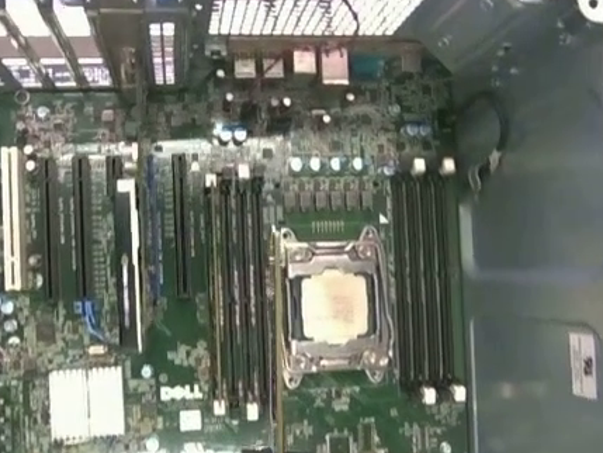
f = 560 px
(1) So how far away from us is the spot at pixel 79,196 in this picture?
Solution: Approximately 33.2cm
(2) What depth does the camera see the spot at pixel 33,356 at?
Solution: Approximately 32.3cm
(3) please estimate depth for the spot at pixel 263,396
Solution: Approximately 34.8cm
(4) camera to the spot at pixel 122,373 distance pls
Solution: Approximately 33.3cm
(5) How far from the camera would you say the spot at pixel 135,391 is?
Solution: Approximately 33.5cm
